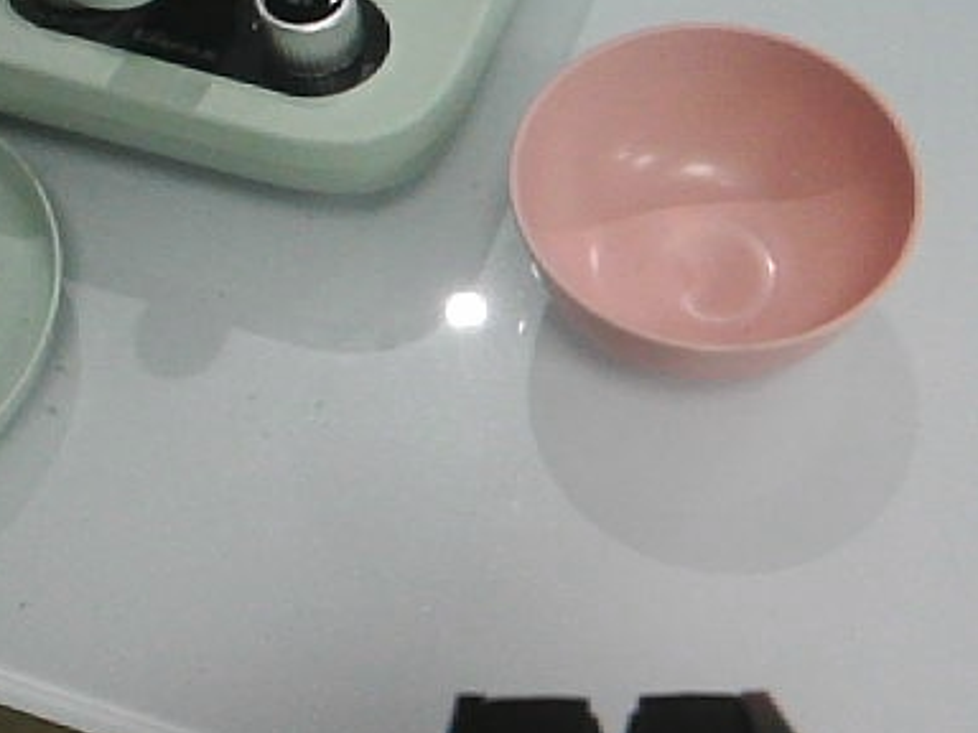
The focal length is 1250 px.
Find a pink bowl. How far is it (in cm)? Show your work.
Pixel: (714, 187)
Endpoints: (549, 276), (884, 109)
Span in the image = √((884 − 549)² + (276 − 109)²) = 374 px
True span ≈ 12.6 cm
Depth = focal length × true span / span in the image = 1250 × 12.6 / 374 = 42.1 cm
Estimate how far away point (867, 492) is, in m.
0.42
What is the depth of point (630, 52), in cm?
42.7
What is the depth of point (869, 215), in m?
0.42
